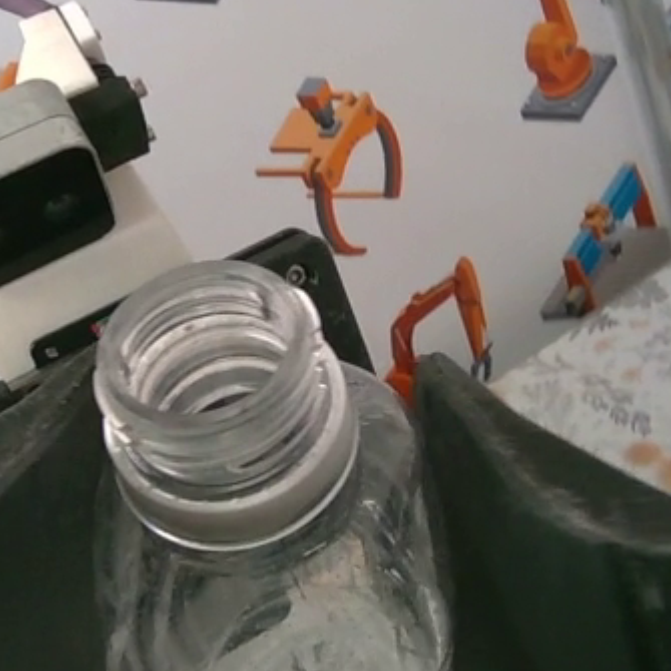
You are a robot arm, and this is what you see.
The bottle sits 35 mm from the gripper's fingertips.
